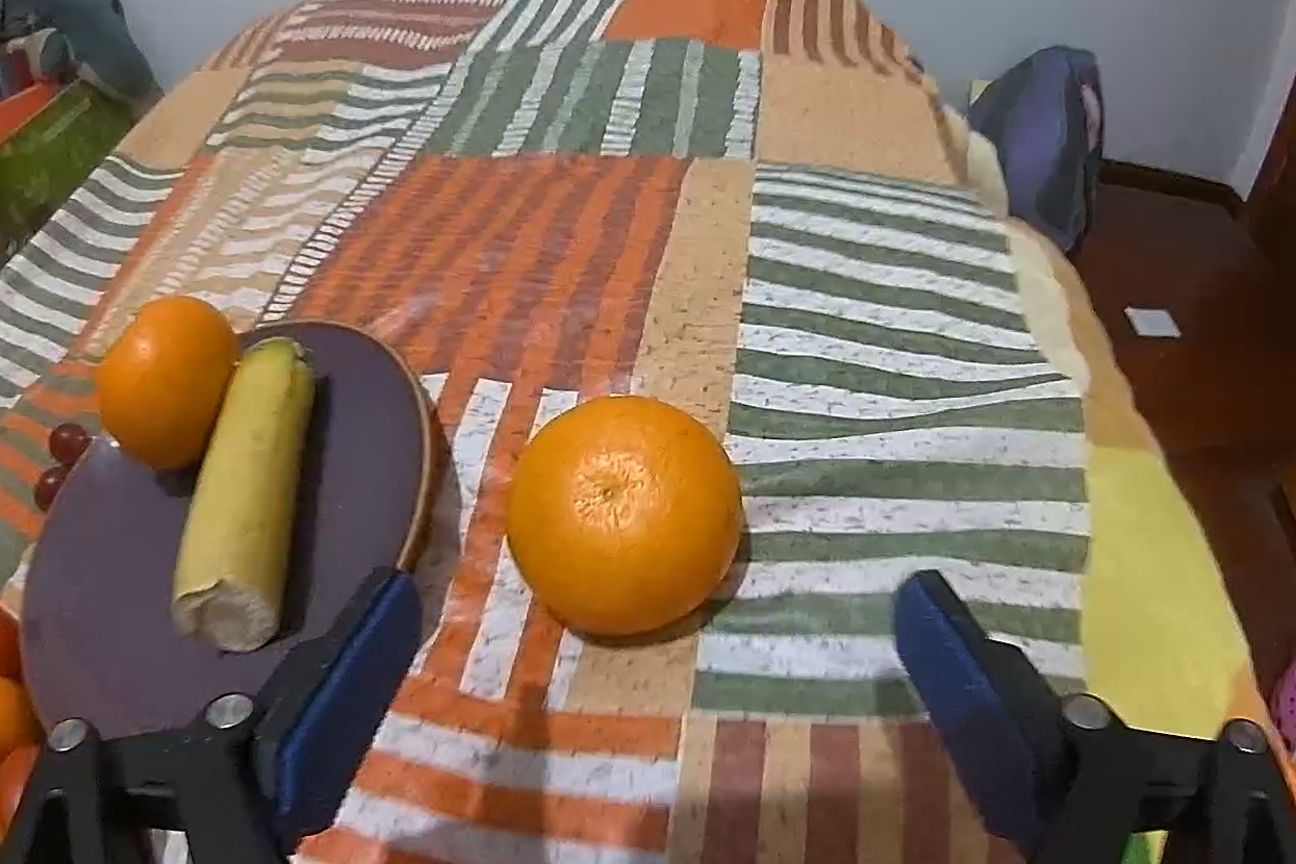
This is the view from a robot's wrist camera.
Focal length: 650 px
<question>Moving the bag seen at column 1047, row 137 the least distance sideways to touch a side border, which border, left or right, would it touch?
a) left b) right</question>
<answer>b</answer>
<question>Someone sees this photo directly on a screen. Which half, left or right, should they look at to find the bag seen at column 1047, row 137?
a) right b) left</question>
<answer>a</answer>
